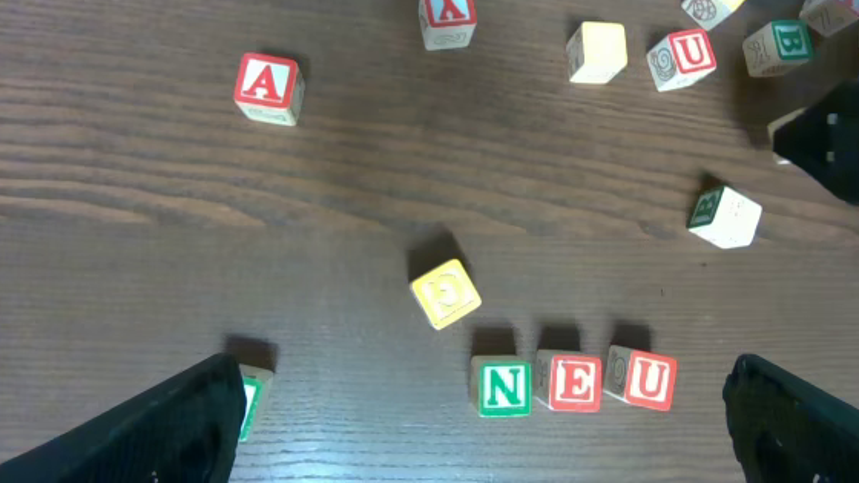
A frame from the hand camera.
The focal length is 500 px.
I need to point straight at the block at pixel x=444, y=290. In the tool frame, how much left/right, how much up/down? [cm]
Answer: 2.0 left; 9.2 down
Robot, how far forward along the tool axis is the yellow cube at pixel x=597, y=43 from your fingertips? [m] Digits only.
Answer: 0.265
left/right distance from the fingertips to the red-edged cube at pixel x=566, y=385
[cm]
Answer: 4.9 right
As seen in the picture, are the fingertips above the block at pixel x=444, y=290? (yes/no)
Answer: No.
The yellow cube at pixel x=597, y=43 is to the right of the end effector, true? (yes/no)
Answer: Yes.
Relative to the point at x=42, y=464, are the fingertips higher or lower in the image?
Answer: Higher.
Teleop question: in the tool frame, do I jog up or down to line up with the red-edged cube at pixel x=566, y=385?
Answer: down
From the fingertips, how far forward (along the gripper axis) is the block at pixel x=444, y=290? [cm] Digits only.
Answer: 15.9
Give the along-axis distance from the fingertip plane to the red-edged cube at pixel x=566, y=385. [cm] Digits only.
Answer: 13.9
